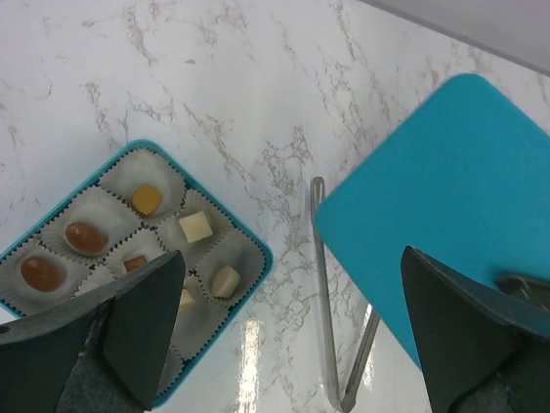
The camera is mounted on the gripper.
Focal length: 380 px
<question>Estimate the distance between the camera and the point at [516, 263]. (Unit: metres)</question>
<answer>0.252 m</answer>
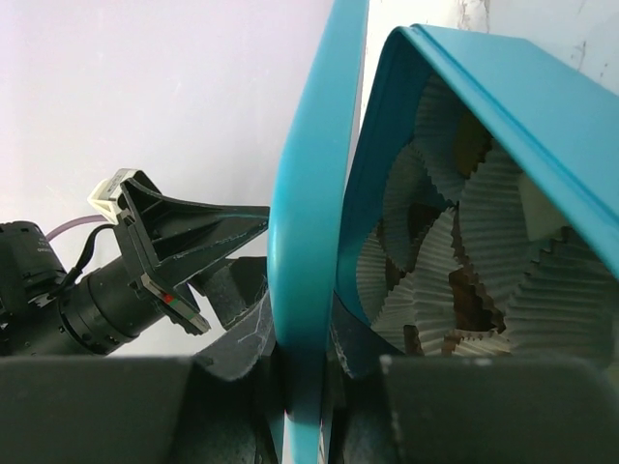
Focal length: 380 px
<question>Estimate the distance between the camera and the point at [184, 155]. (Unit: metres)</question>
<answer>0.473 m</answer>
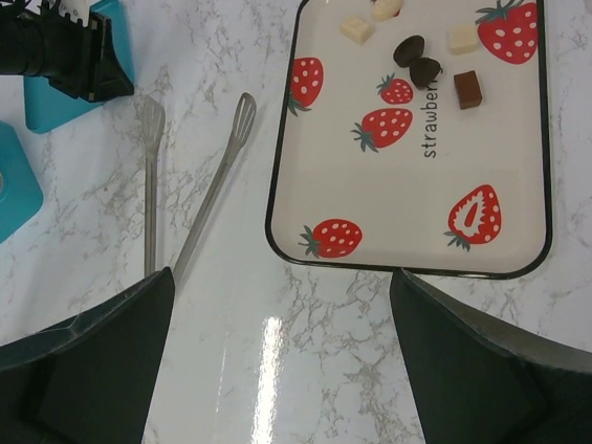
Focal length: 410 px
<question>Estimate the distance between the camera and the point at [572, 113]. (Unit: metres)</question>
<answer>0.397 m</answer>
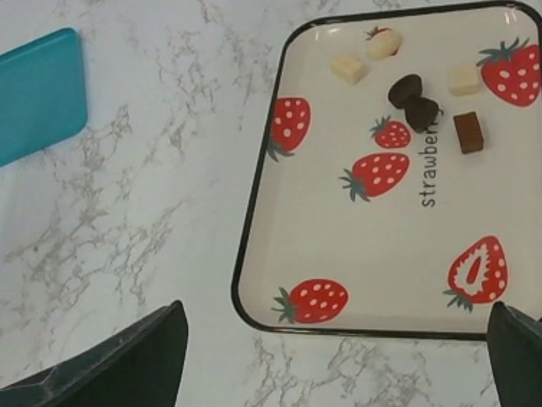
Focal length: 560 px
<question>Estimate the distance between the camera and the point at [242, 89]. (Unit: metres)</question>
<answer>0.629 m</answer>
